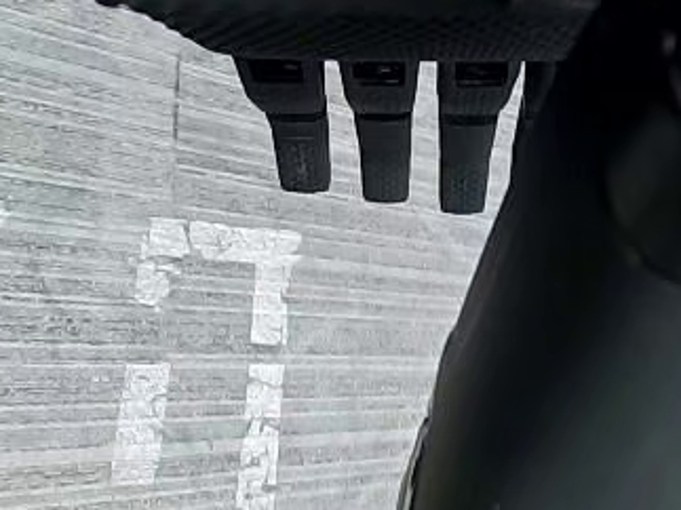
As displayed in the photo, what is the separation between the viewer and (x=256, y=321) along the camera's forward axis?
0.685 m

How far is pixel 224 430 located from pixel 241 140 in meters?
0.306

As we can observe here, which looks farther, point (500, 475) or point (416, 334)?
point (416, 334)

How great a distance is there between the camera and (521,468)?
0.191 ft

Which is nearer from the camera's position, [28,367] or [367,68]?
[367,68]

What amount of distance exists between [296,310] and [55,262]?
23.6 centimetres

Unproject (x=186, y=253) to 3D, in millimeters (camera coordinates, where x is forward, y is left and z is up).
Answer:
(660, 151, 0)

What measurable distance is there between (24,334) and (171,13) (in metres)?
0.577

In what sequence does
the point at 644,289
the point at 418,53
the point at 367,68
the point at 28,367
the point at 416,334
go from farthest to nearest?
1. the point at 416,334
2. the point at 28,367
3. the point at 367,68
4. the point at 418,53
5. the point at 644,289

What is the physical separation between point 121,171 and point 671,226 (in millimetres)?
644

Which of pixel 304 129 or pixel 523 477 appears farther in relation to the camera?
pixel 304 129

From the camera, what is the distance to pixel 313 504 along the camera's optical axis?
2.241 feet

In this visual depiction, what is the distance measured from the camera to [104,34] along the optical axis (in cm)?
65.1

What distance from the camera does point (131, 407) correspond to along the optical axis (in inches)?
24.18

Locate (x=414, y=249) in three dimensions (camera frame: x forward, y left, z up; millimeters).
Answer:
(806, -97, 6)

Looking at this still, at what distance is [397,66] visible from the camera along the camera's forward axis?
0.399ft

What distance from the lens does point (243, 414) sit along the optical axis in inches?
26.10

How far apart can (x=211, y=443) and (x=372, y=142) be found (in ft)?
1.764

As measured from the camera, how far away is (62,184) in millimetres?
611

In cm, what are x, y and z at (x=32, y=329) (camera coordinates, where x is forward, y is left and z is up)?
(58.3, 25.9, -6.4)

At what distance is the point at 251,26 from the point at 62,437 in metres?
0.587

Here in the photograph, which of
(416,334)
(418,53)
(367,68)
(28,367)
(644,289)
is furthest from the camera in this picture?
(416,334)

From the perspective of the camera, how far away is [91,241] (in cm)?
61.6
